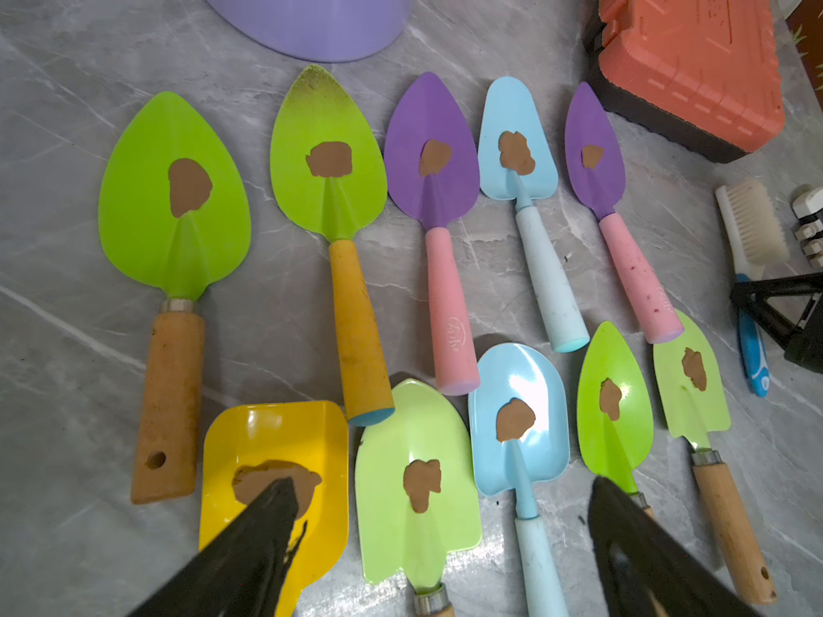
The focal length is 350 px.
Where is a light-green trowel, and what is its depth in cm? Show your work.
Position in the image: (418, 533)
Opposite edges: (356, 502), (477, 490)
Size in pixels = √((477 − 356)² + (502 − 490)²) = 122 px
True size ≈ 7.3 cm
Distance from the camera = focal length × true size / size in pixels = 350 × 7.3 / 122 = 20.9 cm
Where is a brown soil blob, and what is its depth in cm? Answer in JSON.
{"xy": [420, 484], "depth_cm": 20.7}
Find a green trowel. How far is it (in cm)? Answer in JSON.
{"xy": [613, 405], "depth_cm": 25.7}
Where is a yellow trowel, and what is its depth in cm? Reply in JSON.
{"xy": [273, 443], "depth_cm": 17.8}
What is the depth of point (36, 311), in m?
0.171
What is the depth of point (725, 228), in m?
0.349
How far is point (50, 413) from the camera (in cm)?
16.5
